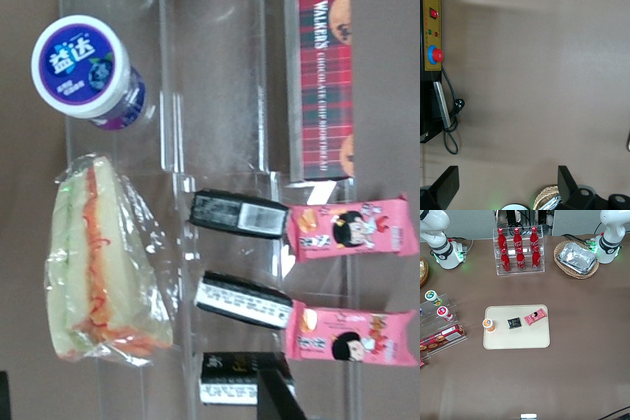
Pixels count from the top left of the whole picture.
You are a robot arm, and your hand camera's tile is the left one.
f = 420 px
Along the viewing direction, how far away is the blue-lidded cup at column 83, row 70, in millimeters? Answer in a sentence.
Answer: Measured from the camera, the blue-lidded cup at column 83, row 70 is 234 mm away.
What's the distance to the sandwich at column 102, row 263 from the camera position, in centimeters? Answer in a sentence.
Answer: The depth of the sandwich at column 102, row 263 is 24.4 cm.
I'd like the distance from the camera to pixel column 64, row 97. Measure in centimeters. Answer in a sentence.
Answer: Looking through the camera, pixel column 64, row 97 is about 23.5 cm away.
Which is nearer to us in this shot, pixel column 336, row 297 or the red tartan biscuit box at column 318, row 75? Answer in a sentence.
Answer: Of pixel column 336, row 297 and the red tartan biscuit box at column 318, row 75, nearest the camera position is the red tartan biscuit box at column 318, row 75.
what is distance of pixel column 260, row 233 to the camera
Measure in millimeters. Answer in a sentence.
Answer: Pixel column 260, row 233 appears at a camera distance of 325 mm.
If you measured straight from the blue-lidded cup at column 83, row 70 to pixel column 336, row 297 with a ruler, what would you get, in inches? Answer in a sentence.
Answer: Pixel column 336, row 297 lies at a distance from the blue-lidded cup at column 83, row 70 of about 14.1 in.
